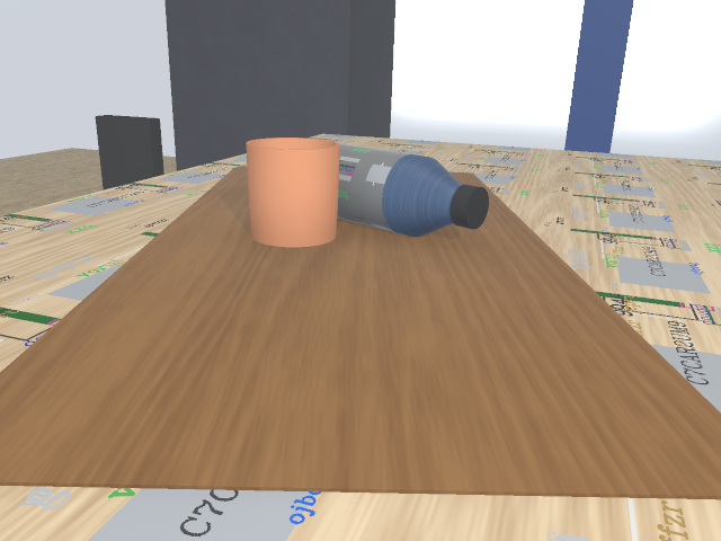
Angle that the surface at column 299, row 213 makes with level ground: 88 deg
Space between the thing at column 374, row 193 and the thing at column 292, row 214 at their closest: 0.5 cm
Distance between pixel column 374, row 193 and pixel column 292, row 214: 6.6 cm
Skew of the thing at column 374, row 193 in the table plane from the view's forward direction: 49 deg
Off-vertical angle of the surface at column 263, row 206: 2 deg
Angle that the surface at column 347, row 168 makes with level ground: 55 deg
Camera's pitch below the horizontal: 19 deg
